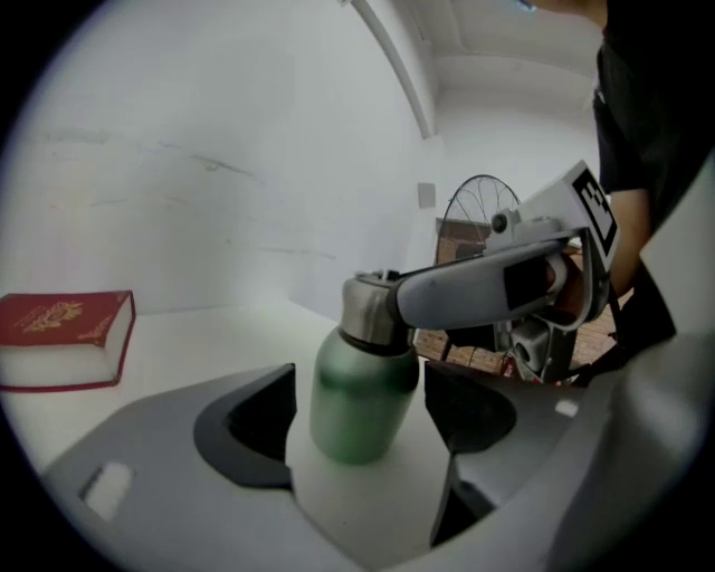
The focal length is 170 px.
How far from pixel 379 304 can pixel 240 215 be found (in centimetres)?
36.6

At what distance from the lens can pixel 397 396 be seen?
8.2cm

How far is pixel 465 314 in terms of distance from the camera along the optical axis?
63 mm

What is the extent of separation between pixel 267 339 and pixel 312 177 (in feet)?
1.40

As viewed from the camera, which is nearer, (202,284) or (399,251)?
(202,284)

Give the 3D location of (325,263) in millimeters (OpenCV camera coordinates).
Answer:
(-113, -71, 555)

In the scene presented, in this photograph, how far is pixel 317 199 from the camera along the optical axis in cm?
45.8

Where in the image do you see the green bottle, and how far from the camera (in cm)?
[360, 392], 7.9 cm

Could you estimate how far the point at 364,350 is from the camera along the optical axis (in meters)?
0.08

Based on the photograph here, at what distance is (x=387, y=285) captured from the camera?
84 mm

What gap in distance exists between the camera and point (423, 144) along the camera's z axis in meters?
1.19

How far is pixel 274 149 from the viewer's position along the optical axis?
0.30 meters

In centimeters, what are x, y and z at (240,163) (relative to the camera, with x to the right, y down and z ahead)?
(-23.9, -24.4, 25.5)

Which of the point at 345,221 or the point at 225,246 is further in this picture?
the point at 345,221

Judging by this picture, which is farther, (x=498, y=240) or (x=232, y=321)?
(x=232, y=321)

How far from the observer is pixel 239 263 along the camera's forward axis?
0.32 metres

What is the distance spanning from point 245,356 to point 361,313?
0.21 meters

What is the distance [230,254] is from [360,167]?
0.56 m
